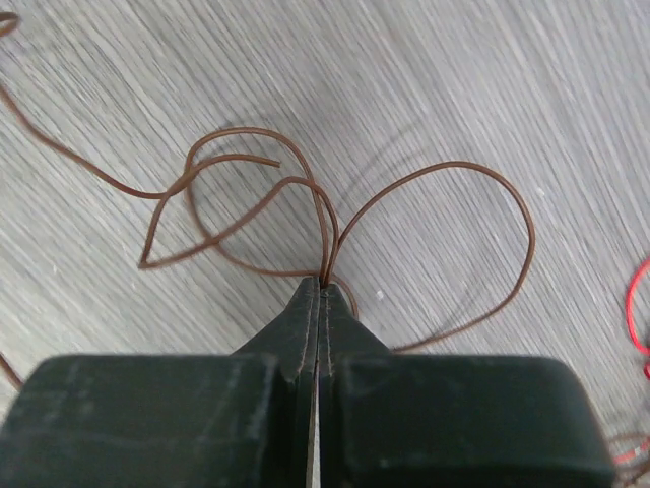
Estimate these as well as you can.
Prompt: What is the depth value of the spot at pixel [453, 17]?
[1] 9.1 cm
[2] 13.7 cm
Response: [2]

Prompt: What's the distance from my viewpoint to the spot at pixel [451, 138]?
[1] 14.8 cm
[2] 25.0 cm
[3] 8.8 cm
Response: [1]

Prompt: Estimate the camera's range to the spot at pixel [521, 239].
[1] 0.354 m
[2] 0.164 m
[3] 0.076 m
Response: [2]

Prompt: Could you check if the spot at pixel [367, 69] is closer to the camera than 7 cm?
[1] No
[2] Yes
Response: [1]

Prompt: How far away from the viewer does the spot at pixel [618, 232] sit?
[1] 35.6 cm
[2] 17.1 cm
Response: [2]

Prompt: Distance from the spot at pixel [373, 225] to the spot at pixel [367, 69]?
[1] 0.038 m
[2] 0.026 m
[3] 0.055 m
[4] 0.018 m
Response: [3]

